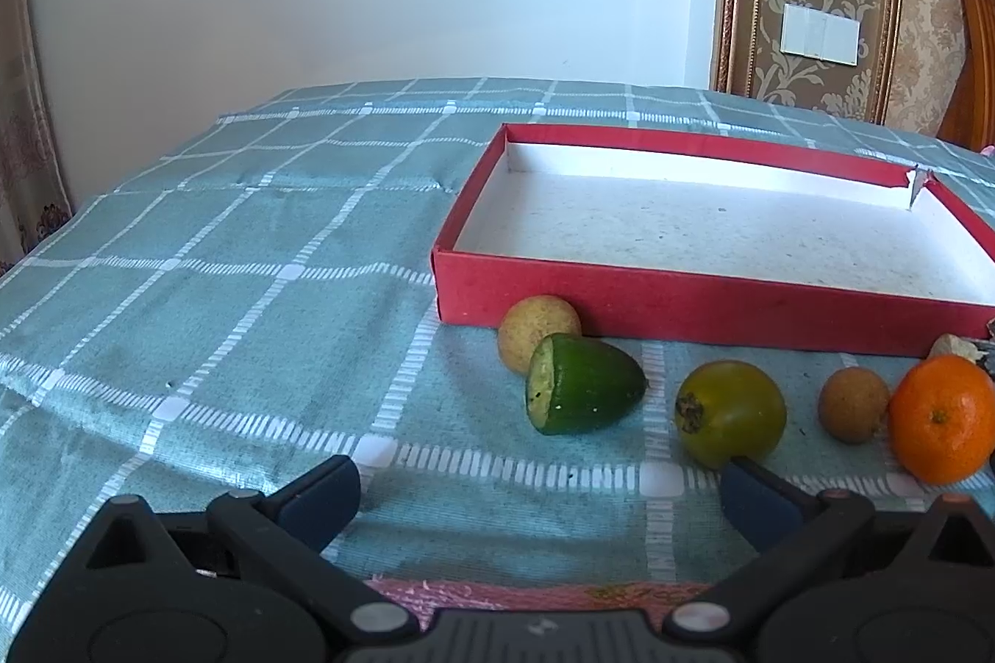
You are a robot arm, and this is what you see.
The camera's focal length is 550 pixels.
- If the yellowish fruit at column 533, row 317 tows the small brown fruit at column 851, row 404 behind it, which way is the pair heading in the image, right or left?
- Left
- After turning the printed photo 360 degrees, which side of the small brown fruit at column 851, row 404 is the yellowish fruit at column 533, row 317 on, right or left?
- Left
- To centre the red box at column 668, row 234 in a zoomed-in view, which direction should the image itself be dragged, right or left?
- Left
